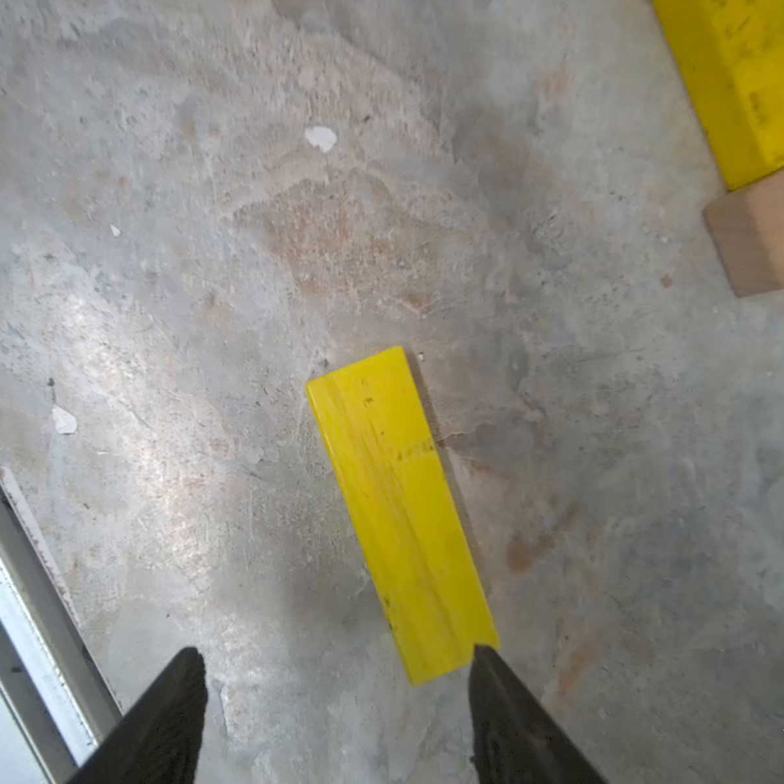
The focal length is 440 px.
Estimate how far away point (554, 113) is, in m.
0.141
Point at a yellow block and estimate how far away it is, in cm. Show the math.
Position in the image: (368, 406)
Endpoints: (353, 365), (458, 667)
Size in the image = sqrt((458 - 353)^2 + (667 - 365)^2) = 320 px
Real size: about 9.0 cm
Depth = focal length * real size / size in the image = 440 * 9.0 / 320 = 12.4 cm
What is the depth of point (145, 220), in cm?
13.5
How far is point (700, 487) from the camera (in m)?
0.151
